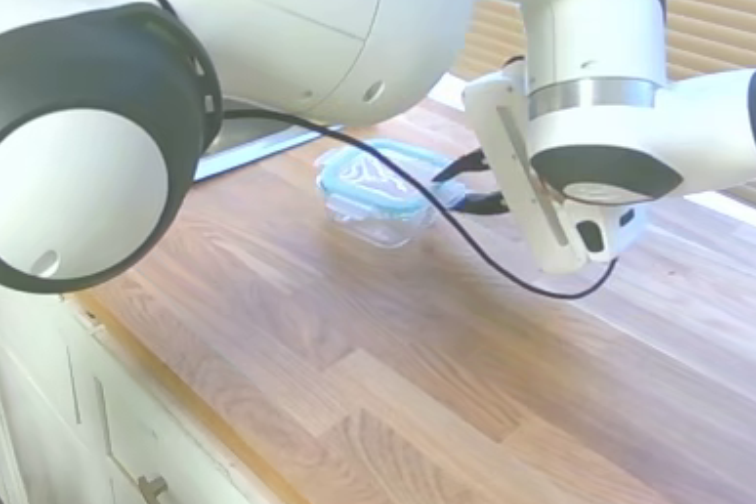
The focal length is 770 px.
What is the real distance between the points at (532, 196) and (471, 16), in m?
0.36
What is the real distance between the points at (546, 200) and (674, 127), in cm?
19.8
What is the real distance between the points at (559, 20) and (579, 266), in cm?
25.0
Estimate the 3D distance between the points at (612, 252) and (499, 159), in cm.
13.1
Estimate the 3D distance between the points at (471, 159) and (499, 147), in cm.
4.8
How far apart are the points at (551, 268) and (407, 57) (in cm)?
43.3
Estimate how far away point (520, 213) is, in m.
0.72
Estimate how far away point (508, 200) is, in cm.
72.7
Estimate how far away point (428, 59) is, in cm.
35.8
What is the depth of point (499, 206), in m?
0.75
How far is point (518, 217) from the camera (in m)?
0.72
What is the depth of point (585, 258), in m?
0.67
